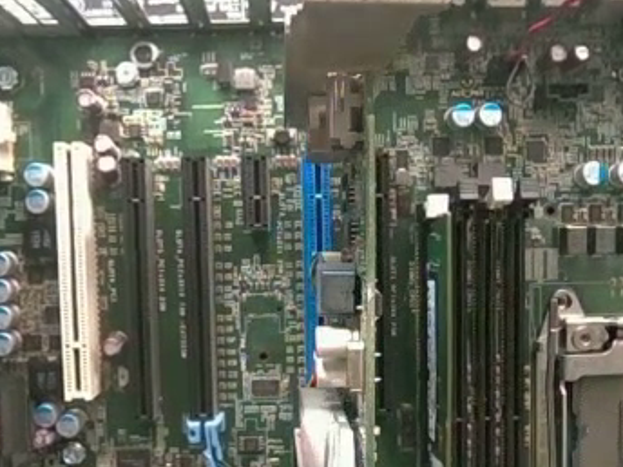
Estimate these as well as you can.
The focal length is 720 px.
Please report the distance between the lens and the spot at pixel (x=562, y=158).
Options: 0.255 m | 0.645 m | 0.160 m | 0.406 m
0.255 m
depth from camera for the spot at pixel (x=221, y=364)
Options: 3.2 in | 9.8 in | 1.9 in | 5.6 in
9.8 in
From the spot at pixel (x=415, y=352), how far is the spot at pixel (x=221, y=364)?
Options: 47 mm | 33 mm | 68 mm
68 mm
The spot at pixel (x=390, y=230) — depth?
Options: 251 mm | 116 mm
251 mm
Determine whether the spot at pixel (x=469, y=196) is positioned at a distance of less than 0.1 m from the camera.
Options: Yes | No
No
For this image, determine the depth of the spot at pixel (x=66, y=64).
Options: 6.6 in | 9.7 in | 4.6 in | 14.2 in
9.7 in
